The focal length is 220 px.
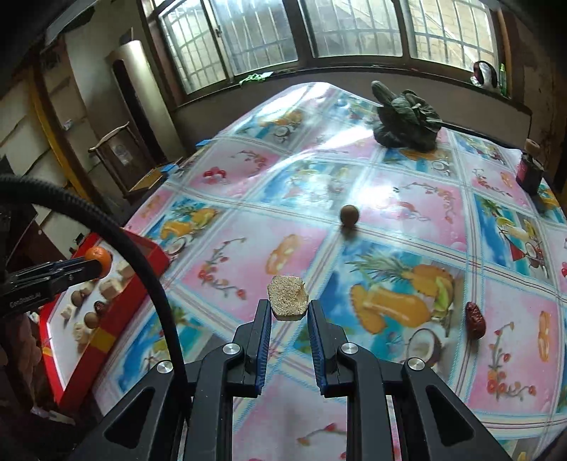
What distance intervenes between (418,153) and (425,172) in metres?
0.075

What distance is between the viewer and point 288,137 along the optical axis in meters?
0.378

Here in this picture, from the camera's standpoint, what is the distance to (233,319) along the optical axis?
18.3 centimetres

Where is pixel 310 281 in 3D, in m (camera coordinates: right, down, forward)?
(0.022, 0.027, 0.192)

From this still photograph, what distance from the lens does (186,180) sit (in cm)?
36.2

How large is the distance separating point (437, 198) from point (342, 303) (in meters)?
0.189

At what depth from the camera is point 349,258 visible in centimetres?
19.9

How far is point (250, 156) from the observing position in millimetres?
365

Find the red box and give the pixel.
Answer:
(102,340)

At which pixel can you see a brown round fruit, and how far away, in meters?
(349,215), 0.211 meters

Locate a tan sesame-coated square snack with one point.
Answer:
(287, 294)

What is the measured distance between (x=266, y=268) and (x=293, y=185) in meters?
0.140

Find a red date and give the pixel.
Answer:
[474,320]

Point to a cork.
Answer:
(532, 146)

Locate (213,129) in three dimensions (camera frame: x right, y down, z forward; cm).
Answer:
(-59.5, -101.4, 154.8)

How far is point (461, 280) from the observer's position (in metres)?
0.152

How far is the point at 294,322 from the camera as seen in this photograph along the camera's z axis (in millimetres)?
171

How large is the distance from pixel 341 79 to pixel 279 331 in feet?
4.246

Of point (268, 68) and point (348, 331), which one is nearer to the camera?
point (348, 331)

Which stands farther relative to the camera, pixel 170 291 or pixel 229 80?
pixel 229 80

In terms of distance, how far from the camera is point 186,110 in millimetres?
1488

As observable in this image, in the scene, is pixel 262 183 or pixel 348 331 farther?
pixel 262 183
